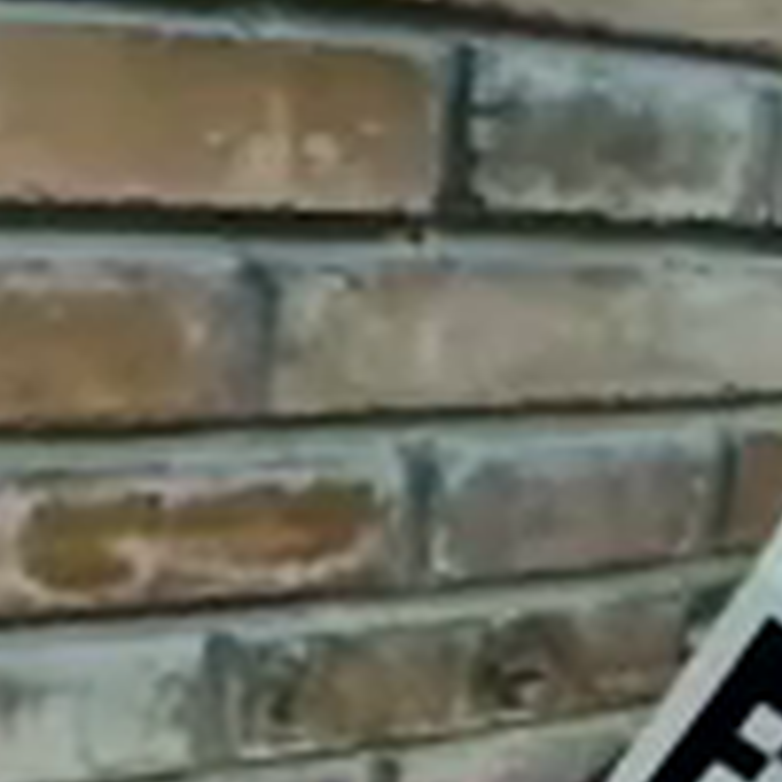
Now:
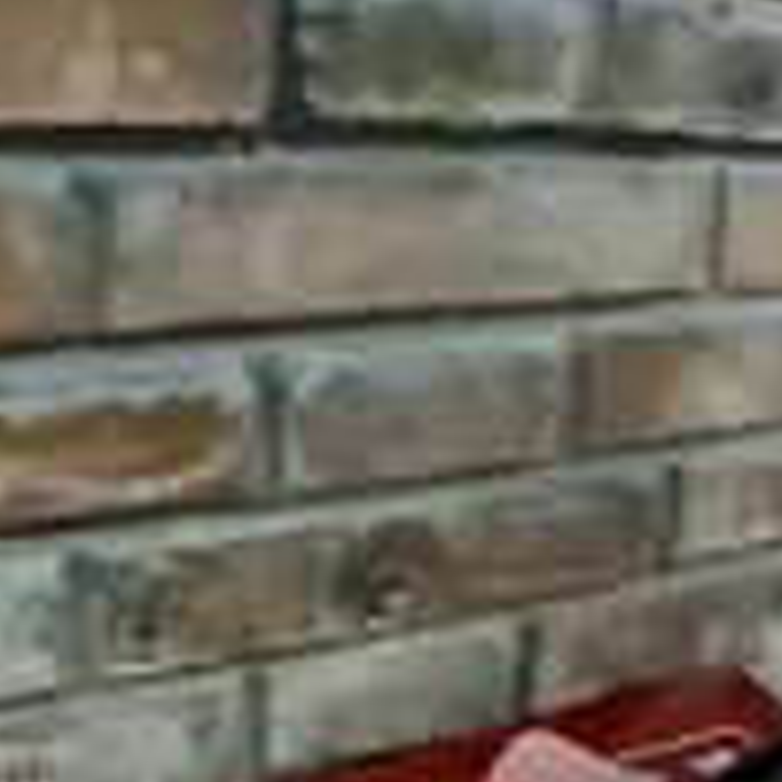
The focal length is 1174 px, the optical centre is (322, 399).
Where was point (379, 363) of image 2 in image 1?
[530, 455]
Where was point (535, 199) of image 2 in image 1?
[692, 295]
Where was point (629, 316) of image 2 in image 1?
[776, 414]
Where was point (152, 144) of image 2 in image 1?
[322, 230]
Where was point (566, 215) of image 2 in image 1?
[721, 311]
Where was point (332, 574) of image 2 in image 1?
[469, 664]
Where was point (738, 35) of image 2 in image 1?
out of view
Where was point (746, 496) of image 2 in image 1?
out of view
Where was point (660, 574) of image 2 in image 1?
out of view
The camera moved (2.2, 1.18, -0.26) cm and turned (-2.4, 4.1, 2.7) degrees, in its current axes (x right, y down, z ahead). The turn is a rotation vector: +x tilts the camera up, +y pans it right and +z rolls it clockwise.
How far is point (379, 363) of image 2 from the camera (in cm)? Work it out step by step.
Same point in image 1: (530, 455)
Lens distortion: small
Without the rotation = (530, 455) rotated by (2.4, -4.1, -2.7) degrees = (445, 398)
Shift in x = 445 - 379 = 66 px
Pixels from centre = 445 - 322 = 123 px
Depth = (focal length × move right - pixels from centre × move ahead) / shift = (1174 × 2.2 - 123 × (-0.26)) / 66 = (2582.8 - (-31.98)) / 66 = 2614.78 / 66 = 39.6 cm
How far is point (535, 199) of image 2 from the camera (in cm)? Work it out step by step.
Same point in image 1: (692, 295)
Lens distortion: too large to triangulate
Depth by eye ≈ 39.5 cm
